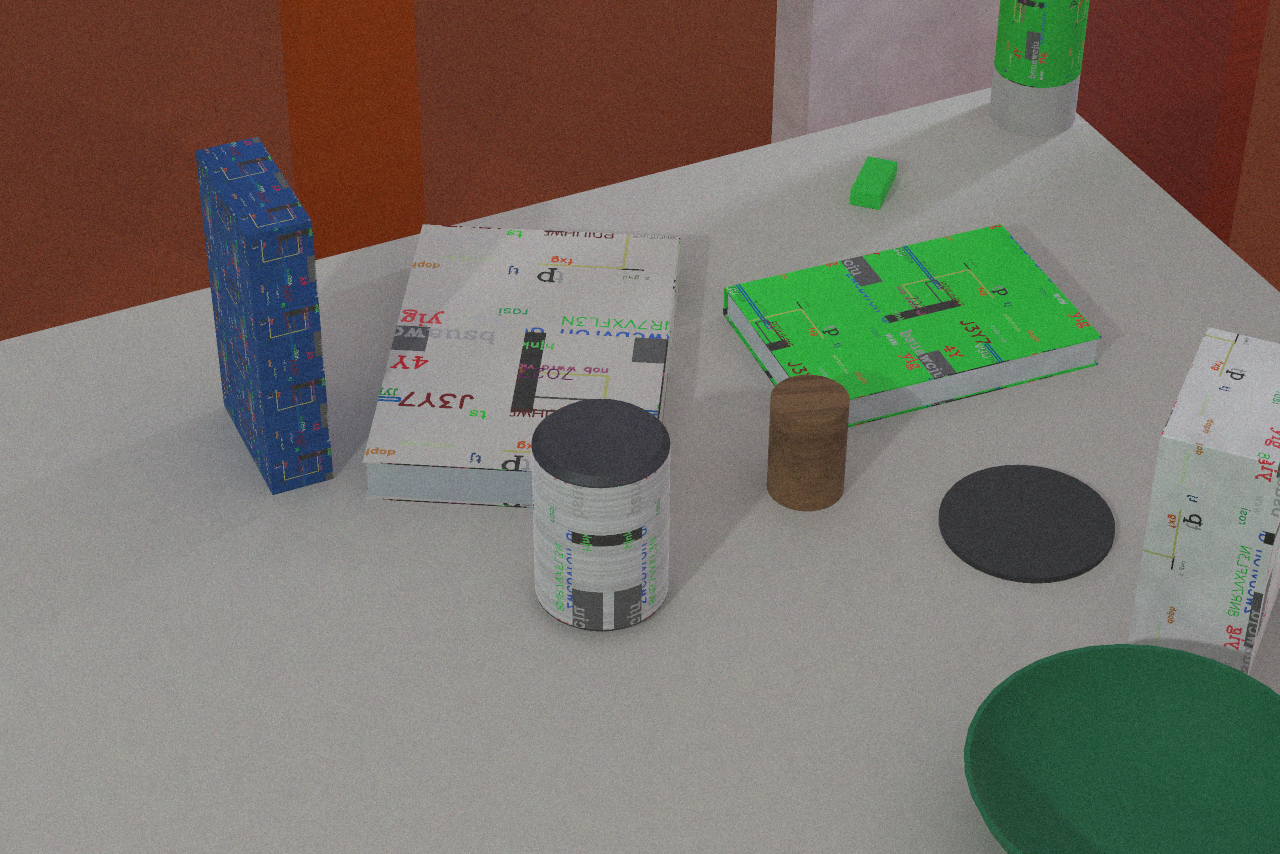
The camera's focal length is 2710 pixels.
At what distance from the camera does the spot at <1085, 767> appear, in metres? 1.40 metres
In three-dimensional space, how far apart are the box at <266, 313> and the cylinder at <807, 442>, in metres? 0.31 metres
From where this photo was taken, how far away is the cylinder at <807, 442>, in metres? 1.53 metres
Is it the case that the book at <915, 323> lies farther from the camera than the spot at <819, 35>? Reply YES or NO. NO
